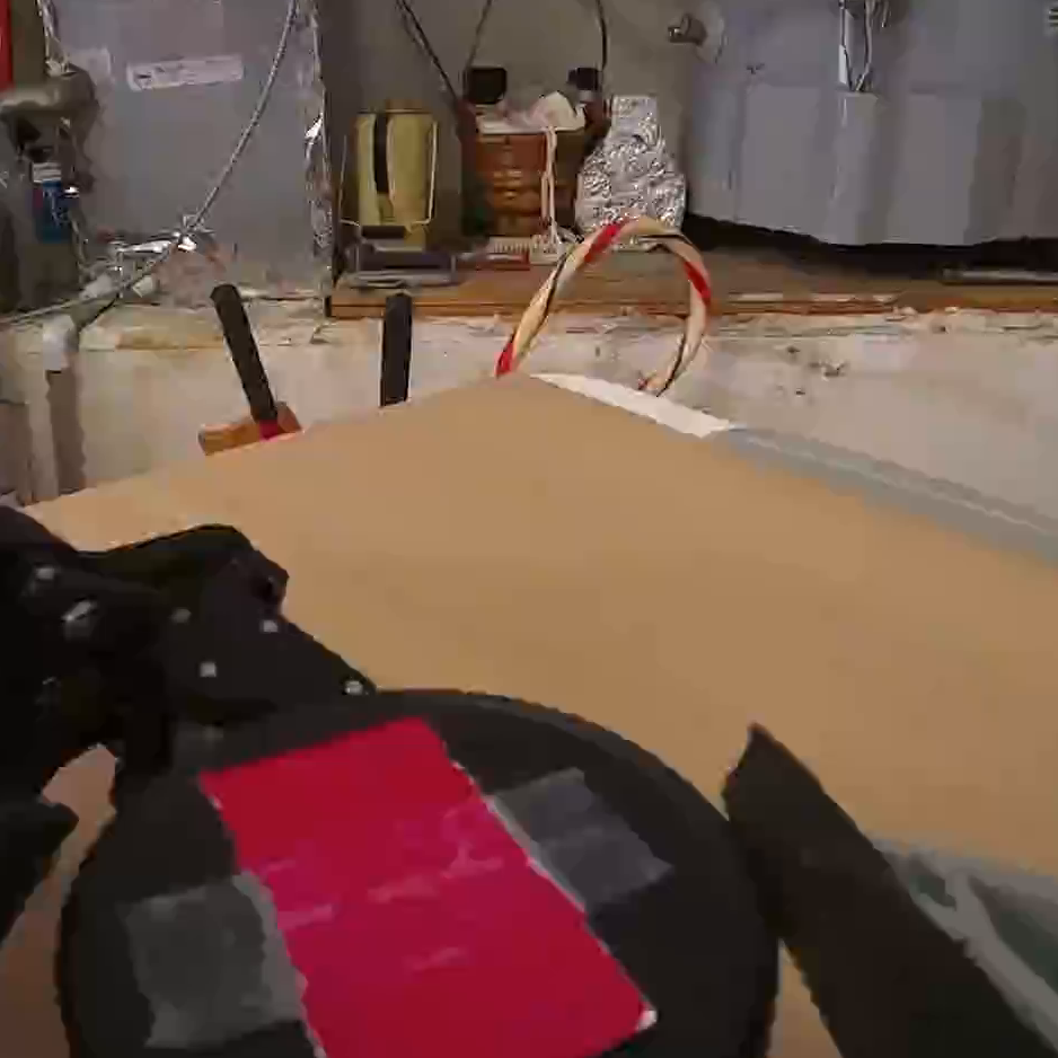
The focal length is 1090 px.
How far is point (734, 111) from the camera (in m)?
1.445
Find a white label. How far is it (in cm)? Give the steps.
Position in the image: (197, 64)
Opposite edges: (125, 78), (243, 66)
Size in the image = sqrt((243 - 125)**2 + (78 - 66)**2) = 119 px
Real size ~ 15.6 cm
Depth = focal length * real size / size in the image = 1090 * 15.6 / 119 = 142.9 cm
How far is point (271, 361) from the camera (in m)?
1.310
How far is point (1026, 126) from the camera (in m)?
1.292
